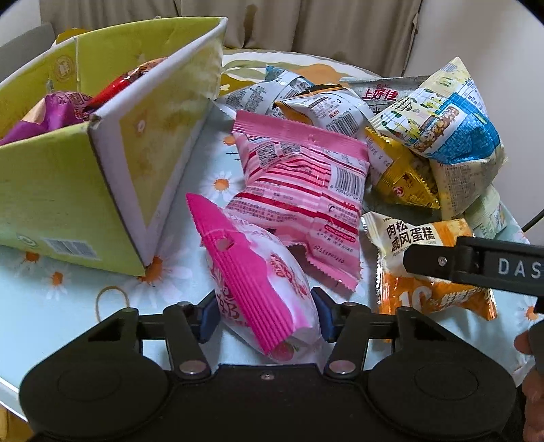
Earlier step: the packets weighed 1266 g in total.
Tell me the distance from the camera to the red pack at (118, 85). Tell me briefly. The red pack at (118, 85) sits 7.5 in from the camera.
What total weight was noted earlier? The total weight noted was 1266 g.
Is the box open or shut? The box is open at the top.
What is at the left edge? A yellow-green box
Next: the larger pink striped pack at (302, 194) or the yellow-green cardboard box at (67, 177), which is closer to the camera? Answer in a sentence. In the comparison between the larger pink striped pack at (302, 194) and the yellow-green cardboard box at (67, 177), the closer to the camera is the yellow-green cardboard box.
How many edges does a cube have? A cube has twelve edges.
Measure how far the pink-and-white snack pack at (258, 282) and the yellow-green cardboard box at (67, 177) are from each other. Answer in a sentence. The pink-and-white snack pack at (258, 282) and the yellow-green cardboard box at (67, 177) sit about 3.9 in from each other.
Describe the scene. A black gripper is at a pink and white wrapped packet on a light-blue flowery cloth. More colourful wrapped packets are piled behind it and to the right. A yellow-green container with purple and red packets inside stands on the left.
